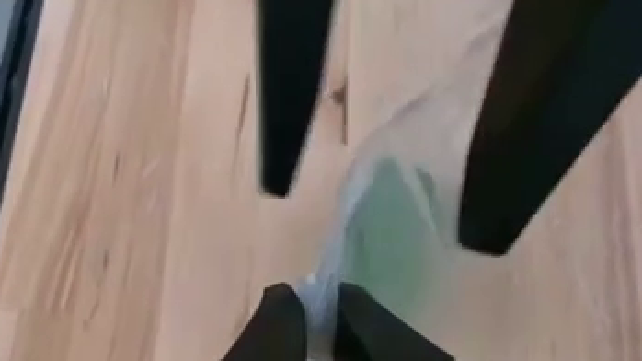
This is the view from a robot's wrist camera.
<question>What's the depth of point (619, 256) in this frame (centimetres)? No need to be exact.</question>
<answer>roughly 27 cm</answer>
<question>Tell me how far into the scene point (271, 28) sits, measured from the camera. Use centimetres. No need to be exact.</question>
<answer>roughly 8 cm</answer>
<question>Distance, point (271, 28) to point (484, 249) (centimetres)? No need to be exact.</question>
<answer>roughly 4 cm</answer>
<question>Say the depth of point (355, 330). Use centimetres. No need to be exact.</question>
<answer>roughly 8 cm</answer>
<question>Point (484, 249) is how far from the camera (centimetres)? No need to be exact.</question>
<answer>roughly 9 cm</answer>
<question>How far off is point (563, 247) from point (179, 175) (centimetres)? No need to be exact.</question>
<answer>roughly 18 cm</answer>
<question>depth from camera for point (26, 345)
Use centimetres. No need to be exact.</question>
<answer>roughly 27 cm</answer>
<question>How far is point (563, 247) from where the picture was taken (centimetres)? No need to be exact.</question>
<answer>roughly 28 cm</answer>
